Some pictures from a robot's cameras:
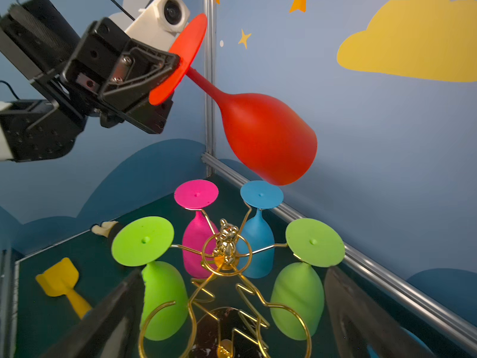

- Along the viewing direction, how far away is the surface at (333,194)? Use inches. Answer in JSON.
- {"answer_in": 23.3}
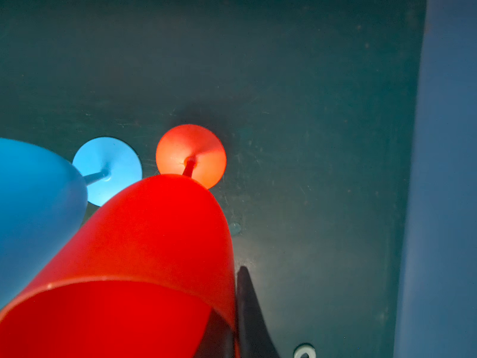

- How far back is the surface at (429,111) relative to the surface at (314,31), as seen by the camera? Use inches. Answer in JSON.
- {"answer_in": 1.8}
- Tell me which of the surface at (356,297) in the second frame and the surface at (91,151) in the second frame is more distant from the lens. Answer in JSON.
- {"answer": "surface at (356,297) in the second frame"}
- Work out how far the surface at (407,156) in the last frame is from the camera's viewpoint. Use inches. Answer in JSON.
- {"answer_in": 10.3}
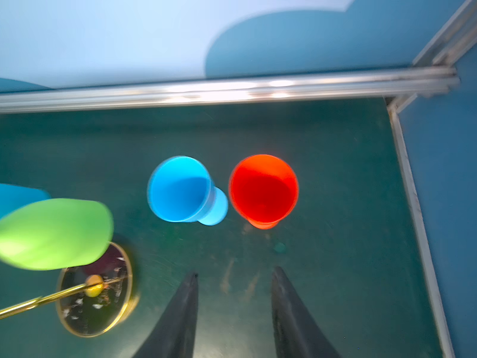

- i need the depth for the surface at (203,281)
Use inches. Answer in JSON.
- {"answer_in": 15.5}
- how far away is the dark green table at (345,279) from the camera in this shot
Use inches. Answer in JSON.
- {"answer_in": 14.5}
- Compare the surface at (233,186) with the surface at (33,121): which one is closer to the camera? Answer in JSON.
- {"answer": "surface at (233,186)"}
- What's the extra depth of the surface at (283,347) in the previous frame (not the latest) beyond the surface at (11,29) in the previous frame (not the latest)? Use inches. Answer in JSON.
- {"answer_in": 4.4}
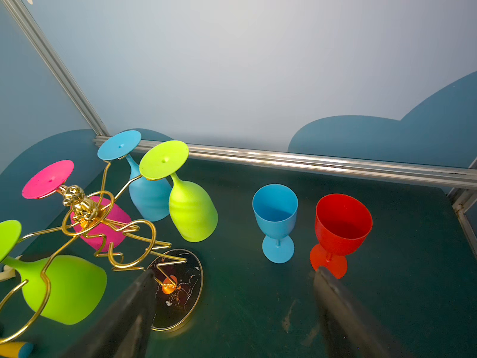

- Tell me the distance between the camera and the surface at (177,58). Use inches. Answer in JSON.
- {"answer_in": 20.3}
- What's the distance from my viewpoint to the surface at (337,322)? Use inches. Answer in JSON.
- {"answer_in": 2.9}
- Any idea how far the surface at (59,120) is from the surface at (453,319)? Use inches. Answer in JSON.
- {"answer_in": 45.4}
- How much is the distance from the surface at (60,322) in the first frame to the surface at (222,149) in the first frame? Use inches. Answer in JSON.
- {"answer_in": 27.8}
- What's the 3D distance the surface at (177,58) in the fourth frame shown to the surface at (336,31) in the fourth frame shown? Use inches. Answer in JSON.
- {"answer_in": 15.1}
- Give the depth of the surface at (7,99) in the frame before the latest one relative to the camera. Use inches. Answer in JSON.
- {"answer_in": 18.4}
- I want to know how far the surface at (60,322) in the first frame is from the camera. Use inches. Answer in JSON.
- {"answer_in": 18.0}
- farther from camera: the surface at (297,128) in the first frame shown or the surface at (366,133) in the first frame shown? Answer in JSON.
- {"answer": "surface at (366,133) in the first frame shown"}
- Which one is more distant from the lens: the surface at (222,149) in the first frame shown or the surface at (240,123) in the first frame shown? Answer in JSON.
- {"answer": "surface at (222,149) in the first frame shown"}
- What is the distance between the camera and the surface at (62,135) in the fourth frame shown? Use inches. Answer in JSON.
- {"answer_in": 28.3}
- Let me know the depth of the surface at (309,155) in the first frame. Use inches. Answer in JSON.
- {"answer_in": 8.5}
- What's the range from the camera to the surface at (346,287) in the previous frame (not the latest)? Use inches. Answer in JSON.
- {"answer_in": 14.4}
